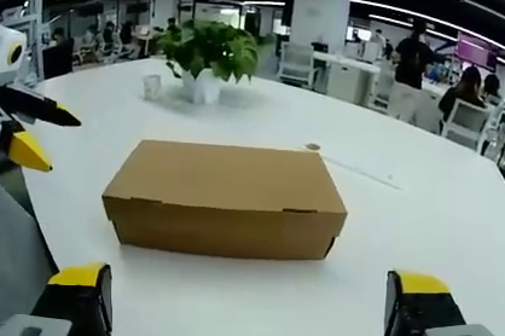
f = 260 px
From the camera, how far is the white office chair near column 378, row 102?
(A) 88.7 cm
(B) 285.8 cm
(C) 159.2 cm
(B)
